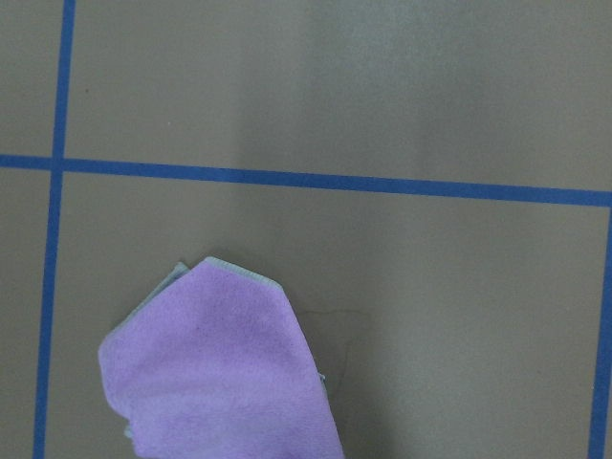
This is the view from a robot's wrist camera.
- What's the camera depth reading for the point at (x=50, y=337) in inches? Round it. Reply in plain English.
- Along the camera's viewing axis, the point at (x=50, y=337) is 14 in out.
- How far off is the point at (x=213, y=351) from whoever took this picture in inches? Round it. Reply in plain English.
- Measured from the camera, the point at (x=213, y=351) is 12 in away.
- Distance, the point at (x=69, y=229) to the point at (x=50, y=337) in inches? Round it. Reply in plain English.
- Taking depth into account, the point at (x=69, y=229) and the point at (x=50, y=337) are 3 in apart.
- Distance from the point at (x=213, y=351) to the point at (x=455, y=354) in inches? Round it. Reply in plain English.
- In the real scene, the point at (x=455, y=354) and the point at (x=213, y=351) are separated by 7 in, point to point.
- How much distance separates the camera from the point at (x=69, y=229) in inches? Round it. Reply in plain English.
- The distance from the camera to the point at (x=69, y=229) is 14 in.
